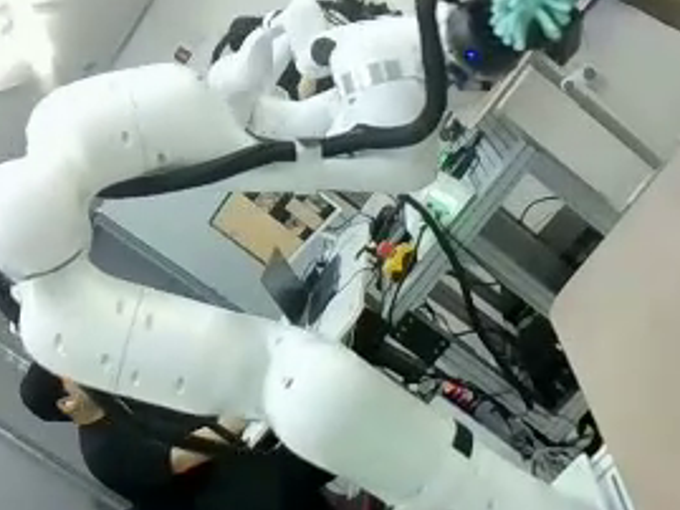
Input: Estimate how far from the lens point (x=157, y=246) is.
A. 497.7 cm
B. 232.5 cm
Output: A.
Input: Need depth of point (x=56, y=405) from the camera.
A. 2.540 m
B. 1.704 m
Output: A.
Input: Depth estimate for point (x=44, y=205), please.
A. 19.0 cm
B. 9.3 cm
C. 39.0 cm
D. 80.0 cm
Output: D.
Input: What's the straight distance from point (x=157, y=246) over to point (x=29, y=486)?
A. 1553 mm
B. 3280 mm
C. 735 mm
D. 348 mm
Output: A.
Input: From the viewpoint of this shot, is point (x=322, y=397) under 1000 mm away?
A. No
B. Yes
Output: B.
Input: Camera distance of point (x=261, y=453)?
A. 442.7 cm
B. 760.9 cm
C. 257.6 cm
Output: C.
